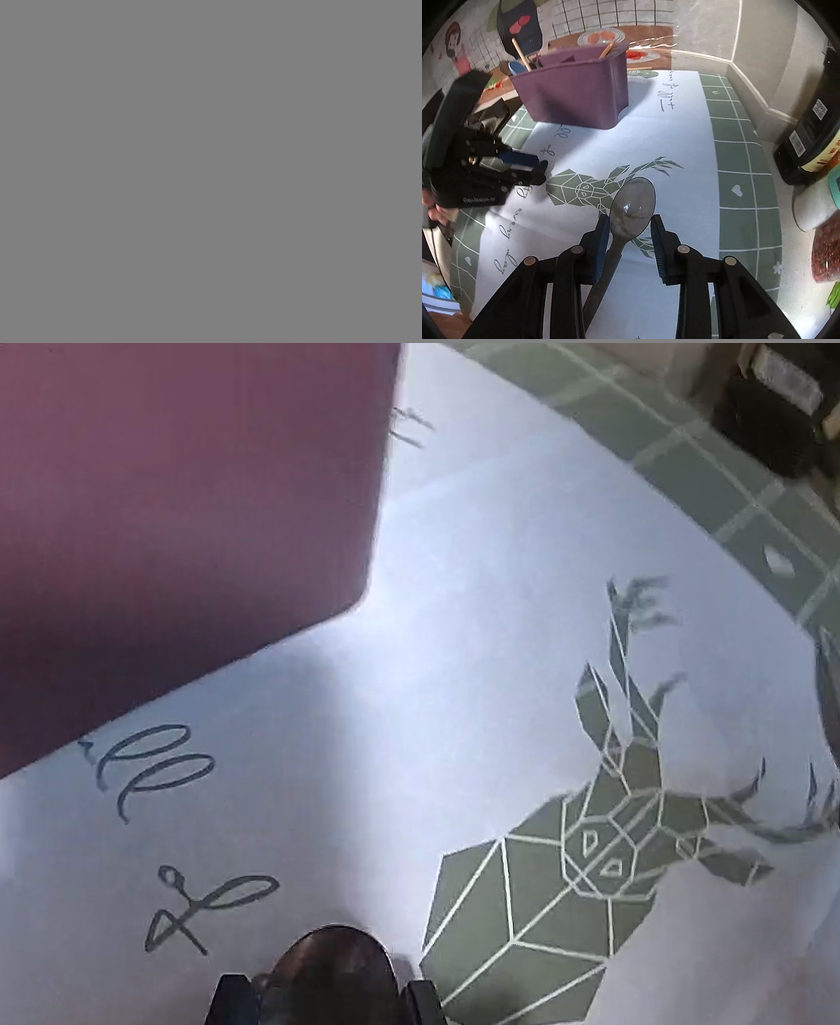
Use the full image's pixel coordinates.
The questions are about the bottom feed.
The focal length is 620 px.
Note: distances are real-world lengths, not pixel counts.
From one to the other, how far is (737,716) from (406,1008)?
14.3 cm

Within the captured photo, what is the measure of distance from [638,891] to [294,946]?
86 millimetres

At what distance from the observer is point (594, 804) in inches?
6.13

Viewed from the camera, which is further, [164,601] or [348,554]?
[348,554]

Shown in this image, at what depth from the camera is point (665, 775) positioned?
0.542 ft

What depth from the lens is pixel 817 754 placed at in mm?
184

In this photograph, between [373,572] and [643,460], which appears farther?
[643,460]

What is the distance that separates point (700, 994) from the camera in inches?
5.12

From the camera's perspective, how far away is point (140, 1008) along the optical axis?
0.107m

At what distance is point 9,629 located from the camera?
0.105 m

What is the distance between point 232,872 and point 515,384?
251mm

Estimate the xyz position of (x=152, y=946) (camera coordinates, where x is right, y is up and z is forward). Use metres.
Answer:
(-0.058, -0.055, 0.116)

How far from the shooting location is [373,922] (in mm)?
129

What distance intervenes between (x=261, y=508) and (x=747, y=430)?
30.2cm

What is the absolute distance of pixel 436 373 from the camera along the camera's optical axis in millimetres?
269

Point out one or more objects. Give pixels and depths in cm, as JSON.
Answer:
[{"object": "metal spoon", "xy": [322, 1008], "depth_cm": 10.7}, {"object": "white deer-print mat", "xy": [523, 654], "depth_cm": 18.0}]

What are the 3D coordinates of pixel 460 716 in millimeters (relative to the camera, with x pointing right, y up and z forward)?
(11, -8, 164)

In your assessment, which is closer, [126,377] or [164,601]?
[126,377]
